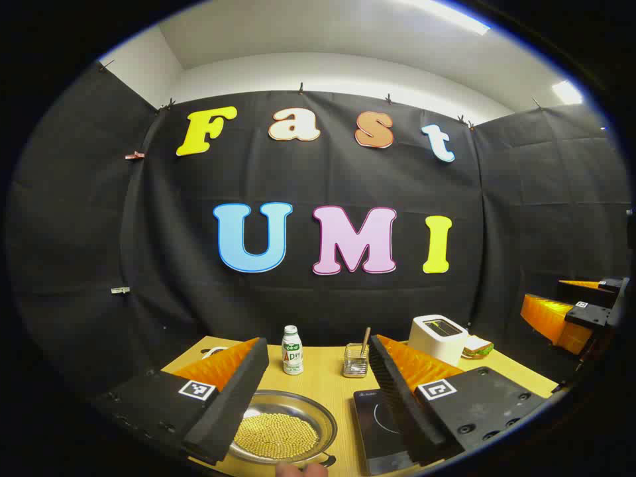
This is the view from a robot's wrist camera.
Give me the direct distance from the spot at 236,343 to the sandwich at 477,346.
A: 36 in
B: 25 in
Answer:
A
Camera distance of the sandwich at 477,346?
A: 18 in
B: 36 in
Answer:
A
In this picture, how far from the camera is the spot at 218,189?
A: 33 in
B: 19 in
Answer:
A
